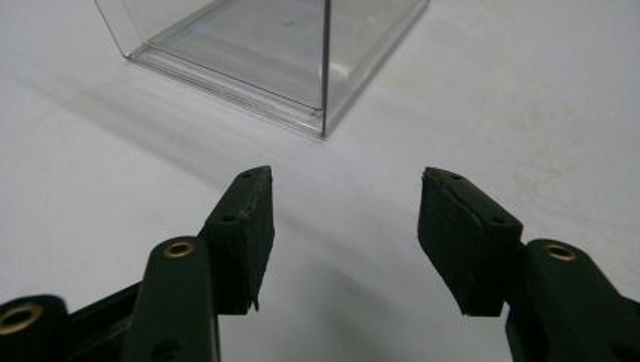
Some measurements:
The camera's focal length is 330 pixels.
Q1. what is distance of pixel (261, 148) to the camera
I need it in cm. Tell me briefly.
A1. It's about 17.9 cm away.

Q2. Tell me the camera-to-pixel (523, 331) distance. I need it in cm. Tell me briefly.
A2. The camera is 6.6 cm from pixel (523, 331).

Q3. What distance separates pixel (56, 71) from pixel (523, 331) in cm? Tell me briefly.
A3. I get 28.3 cm.

